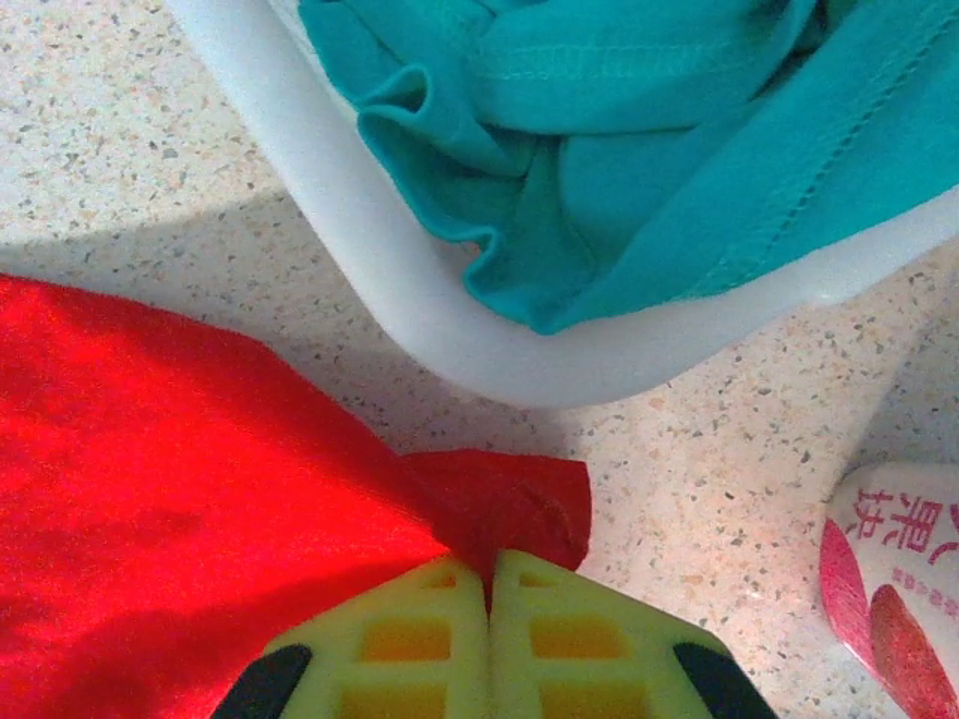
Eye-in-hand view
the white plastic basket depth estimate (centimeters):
9.9
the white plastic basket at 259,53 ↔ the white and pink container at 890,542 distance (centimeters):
18.6
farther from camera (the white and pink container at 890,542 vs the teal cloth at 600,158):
white and pink container
